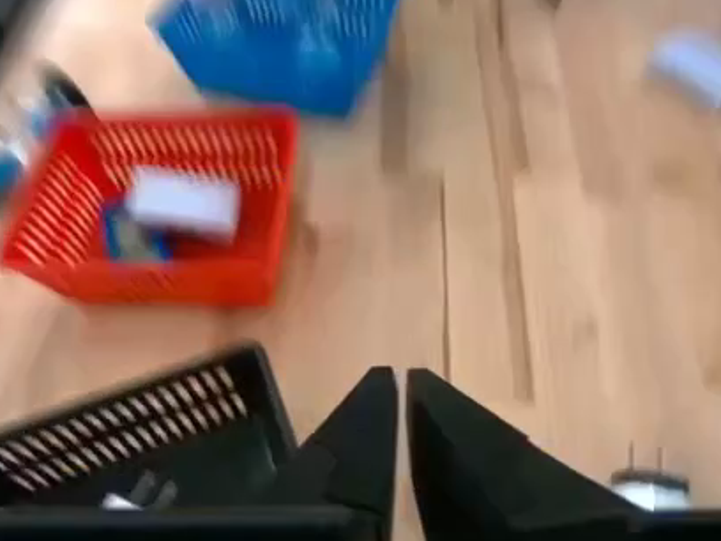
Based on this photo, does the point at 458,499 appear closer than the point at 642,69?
Yes

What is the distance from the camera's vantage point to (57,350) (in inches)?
14.74

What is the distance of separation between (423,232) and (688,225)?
192mm

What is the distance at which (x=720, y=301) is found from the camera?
377mm

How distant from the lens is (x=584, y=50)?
0.557 m

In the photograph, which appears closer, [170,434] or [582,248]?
[170,434]

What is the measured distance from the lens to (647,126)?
1.599 feet

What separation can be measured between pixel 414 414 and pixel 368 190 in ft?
1.225

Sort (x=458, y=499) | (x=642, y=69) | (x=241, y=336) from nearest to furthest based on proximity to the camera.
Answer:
(x=458, y=499) < (x=241, y=336) < (x=642, y=69)

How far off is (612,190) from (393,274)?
0.187 m

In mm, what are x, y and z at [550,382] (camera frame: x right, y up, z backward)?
(115, -68, -347)

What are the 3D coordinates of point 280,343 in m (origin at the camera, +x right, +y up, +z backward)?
(-0.053, -0.048, -0.371)

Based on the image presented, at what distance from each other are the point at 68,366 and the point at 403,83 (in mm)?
372

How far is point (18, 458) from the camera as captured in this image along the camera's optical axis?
27.8cm

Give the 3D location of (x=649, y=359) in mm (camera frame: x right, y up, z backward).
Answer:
(178, -55, -353)

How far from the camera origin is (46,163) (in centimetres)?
38.5

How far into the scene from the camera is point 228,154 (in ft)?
1.370

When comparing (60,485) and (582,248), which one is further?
(582,248)

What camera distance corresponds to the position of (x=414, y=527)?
296mm

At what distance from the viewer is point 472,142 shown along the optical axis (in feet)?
1.594

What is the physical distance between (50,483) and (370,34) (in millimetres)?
382

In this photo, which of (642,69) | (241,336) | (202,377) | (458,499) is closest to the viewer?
(458,499)

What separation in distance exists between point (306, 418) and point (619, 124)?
36.2cm
